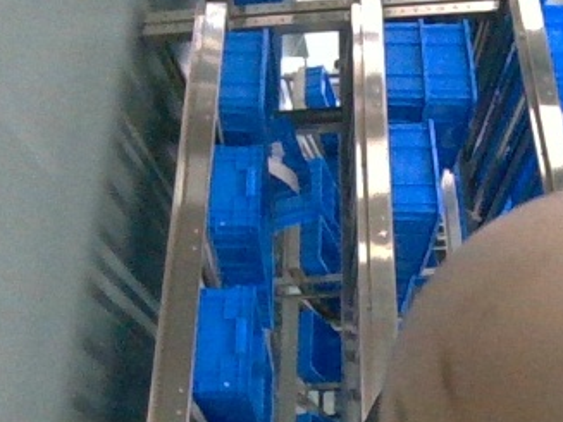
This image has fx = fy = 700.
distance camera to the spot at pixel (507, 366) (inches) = 2.6
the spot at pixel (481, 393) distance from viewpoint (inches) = 2.7
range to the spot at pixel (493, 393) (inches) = 2.6
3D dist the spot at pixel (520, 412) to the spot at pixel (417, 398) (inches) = 0.5
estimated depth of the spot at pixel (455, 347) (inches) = 2.8
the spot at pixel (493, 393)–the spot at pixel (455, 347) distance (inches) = 0.3
